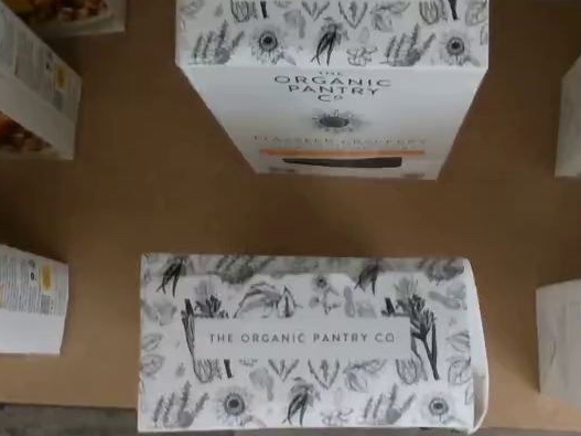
Operator: Tell me how far into the scene the point at (52, 74) sits, measured from the camera. In centimeters, please. Return JSON.
Robot: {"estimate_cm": 41.3}
Operator: Checking: how far is the point at (528, 321) from my camera right now, in centimeters? Return JSON.
Robot: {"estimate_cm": 40.6}
Operator: What's the distance from my viewpoint to the point at (100, 358), in centimeters? Return JSON.
Robot: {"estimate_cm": 42.5}
Operator: Along the viewing direction, how far away is the point at (335, 71), in centimeters? Return JSON.
Robot: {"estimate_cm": 25.6}
Operator: Tell me the distance between the camera and the point at (74, 29). In centimeters, please. Return JSON.
Robot: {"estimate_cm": 45.4}
Operator: Compute the depth of the point at (115, 62) in camera coordinates. In centimeters, please. Return JSON.
Robot: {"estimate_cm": 46.2}
Operator: How far is the point at (279, 168) from where the picture was taken, in centimeters? Return JSON.
Robot: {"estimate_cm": 42.0}
